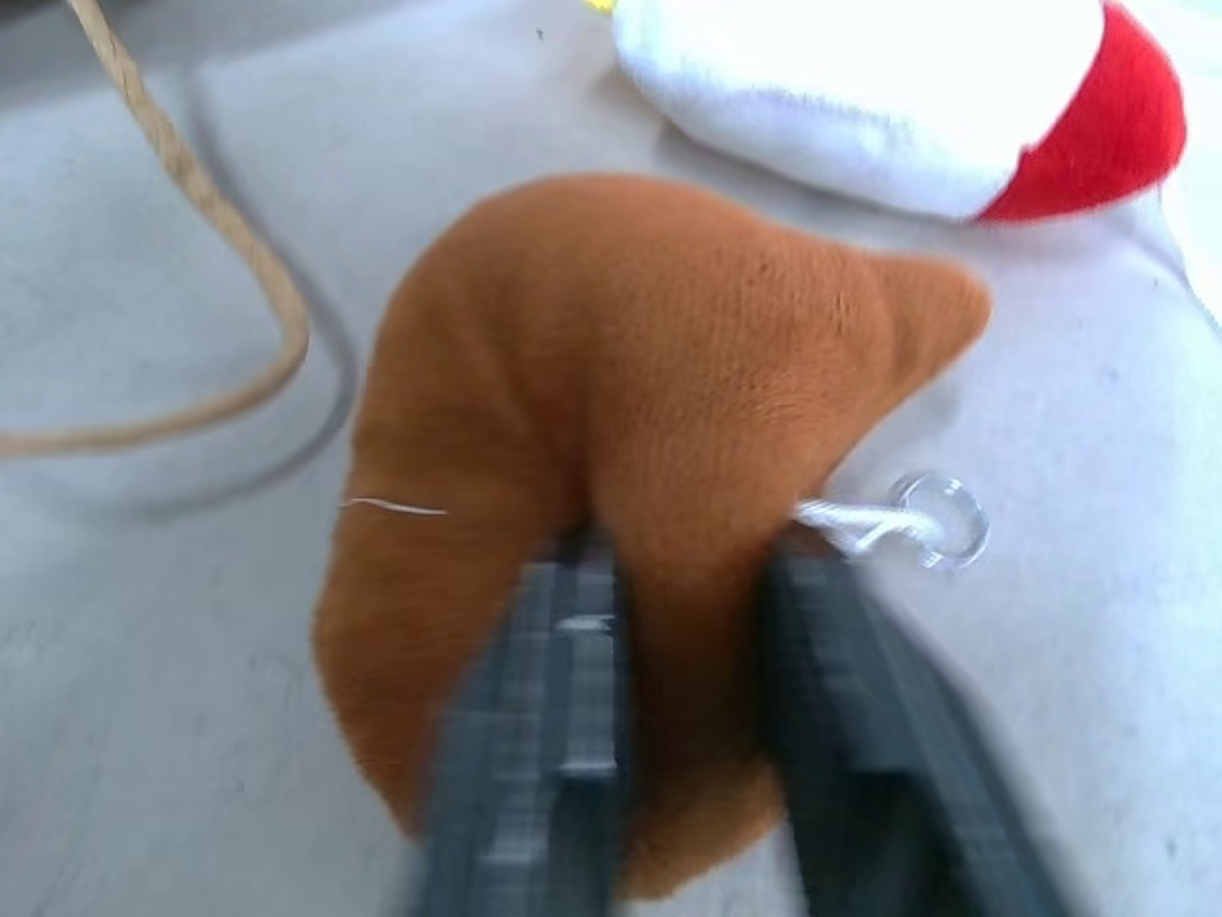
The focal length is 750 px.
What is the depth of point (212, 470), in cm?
12.0
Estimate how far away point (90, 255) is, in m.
0.136
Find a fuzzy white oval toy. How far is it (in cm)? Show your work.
Location: (951, 109)
Edge pixels: (661, 110), (1182, 110)
Apparent span = 1182 - 661 = 521 px
Physical span ~ 10.6 cm
Depth = focal length * physical span / apparent span = 750 * 10.6 / 521 = 15.3 cm
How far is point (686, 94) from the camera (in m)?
0.152
